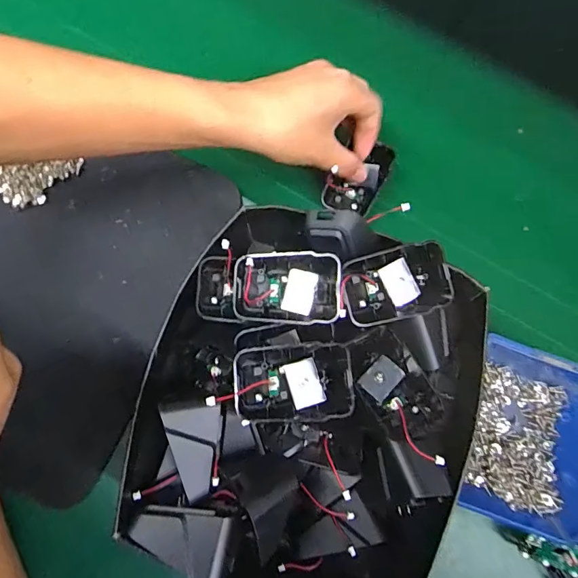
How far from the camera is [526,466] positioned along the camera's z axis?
343 mm

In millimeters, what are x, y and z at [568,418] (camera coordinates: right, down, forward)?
(220, 102, 351)

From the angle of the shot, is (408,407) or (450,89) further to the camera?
(450,89)

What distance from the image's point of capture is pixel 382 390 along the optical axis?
0.948ft

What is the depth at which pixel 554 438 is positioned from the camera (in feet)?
1.16

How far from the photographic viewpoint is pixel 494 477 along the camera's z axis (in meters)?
0.33

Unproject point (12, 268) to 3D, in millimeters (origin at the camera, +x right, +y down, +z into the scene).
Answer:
(-234, -17, 377)

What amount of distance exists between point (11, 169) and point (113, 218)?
9.6 cm

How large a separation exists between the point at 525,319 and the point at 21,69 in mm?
416

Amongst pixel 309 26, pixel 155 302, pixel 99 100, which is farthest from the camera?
pixel 309 26

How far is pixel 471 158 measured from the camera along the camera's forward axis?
17.13 inches

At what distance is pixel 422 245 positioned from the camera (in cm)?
28.4

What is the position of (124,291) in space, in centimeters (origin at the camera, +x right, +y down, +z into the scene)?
(-13.8, 0.2, 37.5)

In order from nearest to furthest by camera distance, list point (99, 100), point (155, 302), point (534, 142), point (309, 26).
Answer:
point (99, 100)
point (155, 302)
point (534, 142)
point (309, 26)

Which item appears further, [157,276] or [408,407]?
[157,276]

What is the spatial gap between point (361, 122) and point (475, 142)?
14.2 cm

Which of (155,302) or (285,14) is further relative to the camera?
(285,14)

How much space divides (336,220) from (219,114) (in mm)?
111

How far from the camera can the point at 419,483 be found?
27.4cm

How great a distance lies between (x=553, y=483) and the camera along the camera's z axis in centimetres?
33.6

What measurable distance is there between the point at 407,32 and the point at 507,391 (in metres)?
0.36

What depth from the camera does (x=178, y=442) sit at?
0.32 m

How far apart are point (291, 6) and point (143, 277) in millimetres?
330
